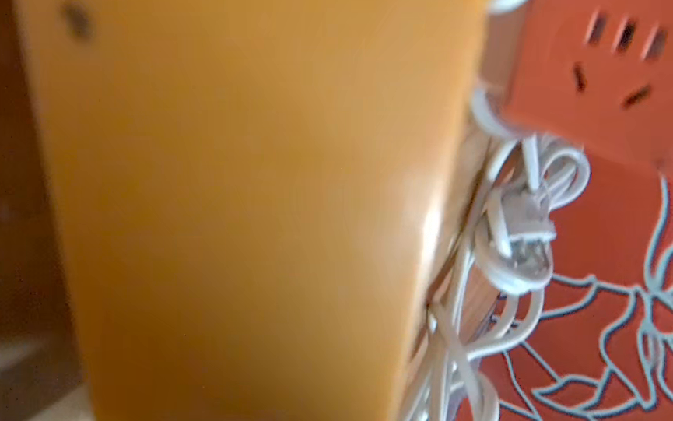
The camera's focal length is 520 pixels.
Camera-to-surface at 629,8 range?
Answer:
approximately 5.5 inches
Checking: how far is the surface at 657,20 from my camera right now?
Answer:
approximately 5.4 inches
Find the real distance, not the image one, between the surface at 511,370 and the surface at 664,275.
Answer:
approximately 8.3 inches
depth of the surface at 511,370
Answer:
approximately 29.6 inches
